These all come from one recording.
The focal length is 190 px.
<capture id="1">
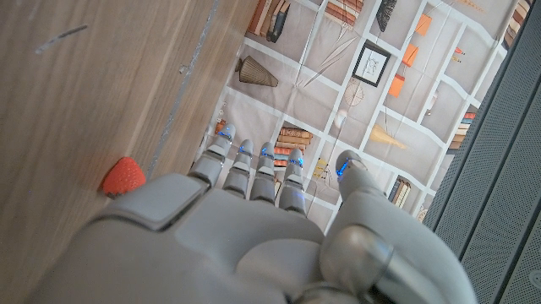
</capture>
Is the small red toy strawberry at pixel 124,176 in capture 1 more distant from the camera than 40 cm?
No.
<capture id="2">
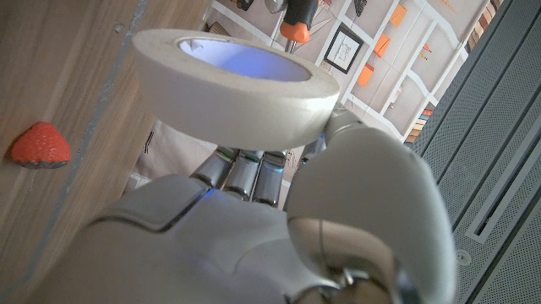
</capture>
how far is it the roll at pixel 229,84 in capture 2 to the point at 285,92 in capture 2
Approximately 2.2 cm.
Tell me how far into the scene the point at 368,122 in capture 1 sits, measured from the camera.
Somewhere near 64.0 cm.
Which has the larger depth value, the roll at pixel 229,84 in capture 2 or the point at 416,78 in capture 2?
The point at 416,78 in capture 2, I'd say.
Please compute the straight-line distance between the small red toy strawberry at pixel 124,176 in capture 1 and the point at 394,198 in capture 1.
Somewhere around 78.8 cm.
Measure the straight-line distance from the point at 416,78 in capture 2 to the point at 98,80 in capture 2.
Around 88.4 cm.
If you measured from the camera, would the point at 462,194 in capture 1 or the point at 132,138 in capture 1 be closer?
The point at 132,138 in capture 1 sits closer.
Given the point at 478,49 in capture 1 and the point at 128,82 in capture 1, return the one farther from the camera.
I think the point at 478,49 in capture 1.
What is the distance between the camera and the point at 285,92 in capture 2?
Depth: 7.7 cm.
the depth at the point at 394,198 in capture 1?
69.3 cm from the camera.
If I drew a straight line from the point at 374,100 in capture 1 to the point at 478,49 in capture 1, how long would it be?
About 39.3 cm.
